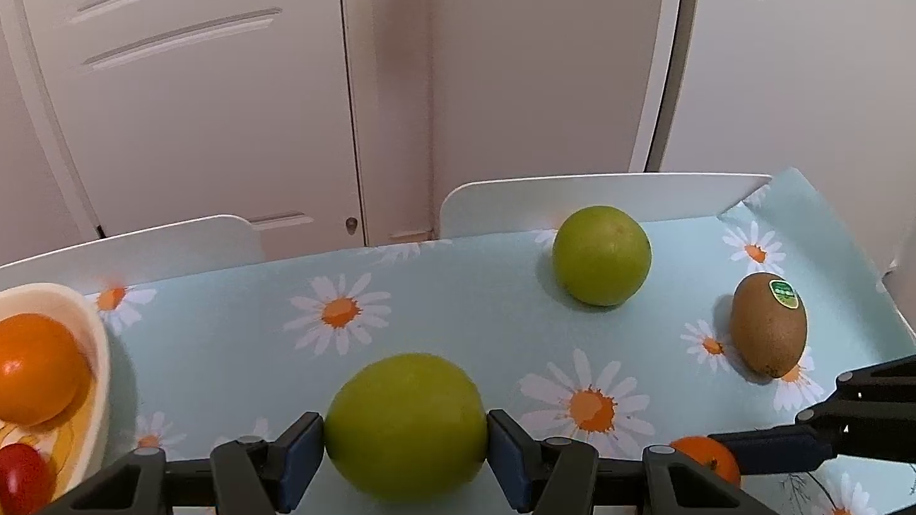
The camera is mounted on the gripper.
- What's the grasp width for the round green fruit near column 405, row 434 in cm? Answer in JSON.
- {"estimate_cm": 5.0}
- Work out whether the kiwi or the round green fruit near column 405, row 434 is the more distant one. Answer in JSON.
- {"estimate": "kiwi"}
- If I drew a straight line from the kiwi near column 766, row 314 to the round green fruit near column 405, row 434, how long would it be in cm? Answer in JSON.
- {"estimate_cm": 19.7}
